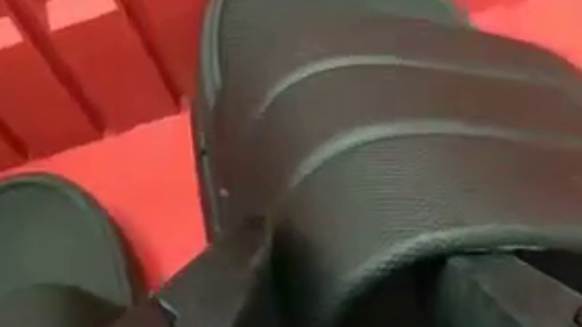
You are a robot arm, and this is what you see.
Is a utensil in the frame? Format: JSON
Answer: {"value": false}
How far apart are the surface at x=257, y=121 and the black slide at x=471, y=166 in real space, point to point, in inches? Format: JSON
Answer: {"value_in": 1.6}
